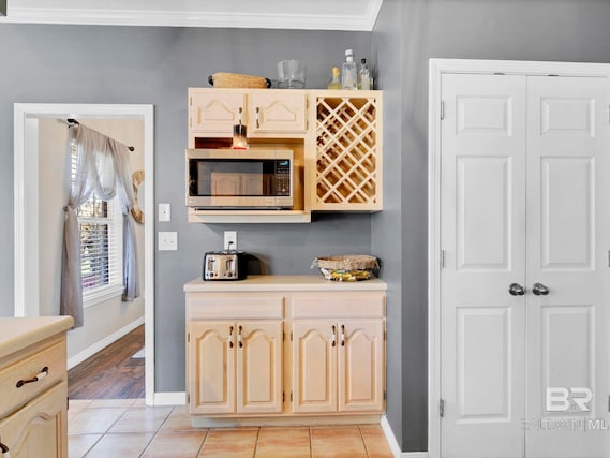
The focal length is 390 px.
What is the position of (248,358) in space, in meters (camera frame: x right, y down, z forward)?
(-0.34, 0.77, 2.32)

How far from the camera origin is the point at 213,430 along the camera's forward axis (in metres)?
2.39

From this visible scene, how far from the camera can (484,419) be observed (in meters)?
1.97

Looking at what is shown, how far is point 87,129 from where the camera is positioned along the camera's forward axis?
3.75 meters

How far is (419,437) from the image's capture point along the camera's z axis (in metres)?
1.98

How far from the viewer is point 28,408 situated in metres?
1.16

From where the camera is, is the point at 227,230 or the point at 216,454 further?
the point at 227,230

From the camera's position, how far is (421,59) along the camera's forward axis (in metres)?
1.96

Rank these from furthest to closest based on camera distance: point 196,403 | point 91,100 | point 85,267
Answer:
1. point 85,267
2. point 91,100
3. point 196,403

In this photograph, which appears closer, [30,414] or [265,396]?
[30,414]

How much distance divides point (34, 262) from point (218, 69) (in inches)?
74.4

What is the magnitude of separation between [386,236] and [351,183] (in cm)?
43

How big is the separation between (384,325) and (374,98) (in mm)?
1414

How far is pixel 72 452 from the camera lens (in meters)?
2.18

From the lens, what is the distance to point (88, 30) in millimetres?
2746

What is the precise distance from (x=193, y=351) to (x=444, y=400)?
4.64 ft

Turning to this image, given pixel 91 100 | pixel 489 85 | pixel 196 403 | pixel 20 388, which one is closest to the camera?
pixel 20 388

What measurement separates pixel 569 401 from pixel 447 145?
1.47 metres

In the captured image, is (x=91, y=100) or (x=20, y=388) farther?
(x=91, y=100)

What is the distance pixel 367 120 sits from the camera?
8.17 ft

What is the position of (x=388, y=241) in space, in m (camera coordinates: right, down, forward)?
(0.50, 0.08, 2.30)

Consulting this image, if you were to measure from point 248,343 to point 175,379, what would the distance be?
81 centimetres

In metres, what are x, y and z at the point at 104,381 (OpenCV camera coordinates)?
(-1.60, 1.22, 3.13)
